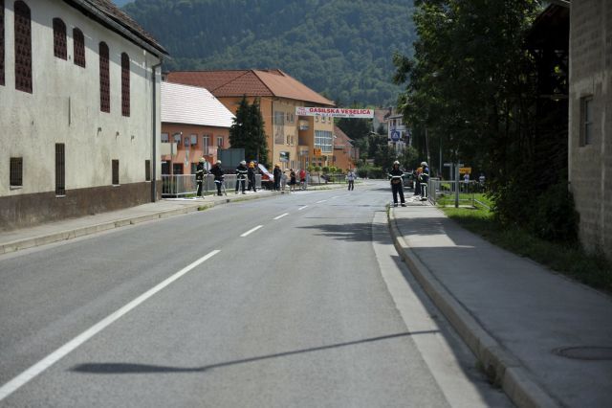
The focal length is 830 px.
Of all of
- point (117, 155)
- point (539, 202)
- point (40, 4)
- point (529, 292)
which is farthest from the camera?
point (117, 155)

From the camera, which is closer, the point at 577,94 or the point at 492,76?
the point at 577,94

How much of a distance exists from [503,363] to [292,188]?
60.0m

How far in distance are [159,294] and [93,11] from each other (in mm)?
16495

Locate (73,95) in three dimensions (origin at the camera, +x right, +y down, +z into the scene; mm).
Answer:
(-6896, -3214, 24453)

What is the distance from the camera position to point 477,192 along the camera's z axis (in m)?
35.5

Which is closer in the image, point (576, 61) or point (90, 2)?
point (576, 61)

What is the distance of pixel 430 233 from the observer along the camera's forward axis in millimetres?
19969

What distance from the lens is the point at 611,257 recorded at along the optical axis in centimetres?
1312

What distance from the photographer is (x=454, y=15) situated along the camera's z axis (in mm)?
24062

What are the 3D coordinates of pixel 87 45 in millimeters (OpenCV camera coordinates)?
(-6926, -5016, 26172)

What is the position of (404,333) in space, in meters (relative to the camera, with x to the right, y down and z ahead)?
(1.01, 1.32, 8.44)

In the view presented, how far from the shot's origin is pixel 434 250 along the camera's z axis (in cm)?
1584

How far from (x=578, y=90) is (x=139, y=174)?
2044 centimetres

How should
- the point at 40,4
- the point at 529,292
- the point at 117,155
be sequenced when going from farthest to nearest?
the point at 117,155 → the point at 40,4 → the point at 529,292

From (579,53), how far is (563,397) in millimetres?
11491

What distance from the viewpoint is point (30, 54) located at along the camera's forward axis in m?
21.3

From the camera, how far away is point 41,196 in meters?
21.6

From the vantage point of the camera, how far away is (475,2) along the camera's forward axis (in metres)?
21.4

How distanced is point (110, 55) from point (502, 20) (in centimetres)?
1393

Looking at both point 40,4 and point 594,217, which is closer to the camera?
point 594,217

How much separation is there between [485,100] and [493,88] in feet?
1.98

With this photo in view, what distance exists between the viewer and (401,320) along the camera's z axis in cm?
923
